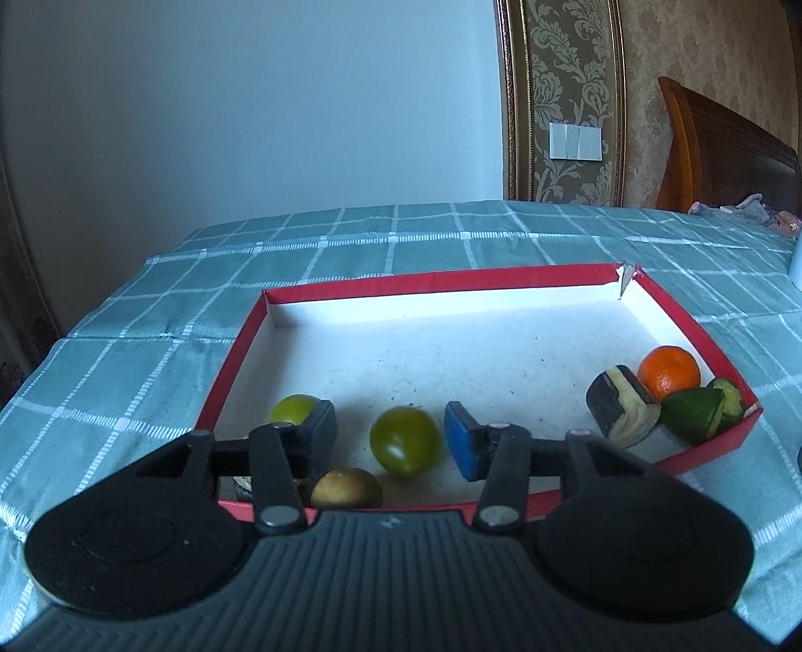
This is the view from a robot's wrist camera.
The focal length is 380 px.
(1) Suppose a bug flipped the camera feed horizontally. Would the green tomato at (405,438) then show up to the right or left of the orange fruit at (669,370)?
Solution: right
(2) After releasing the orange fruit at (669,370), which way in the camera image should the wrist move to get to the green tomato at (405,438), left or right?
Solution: left
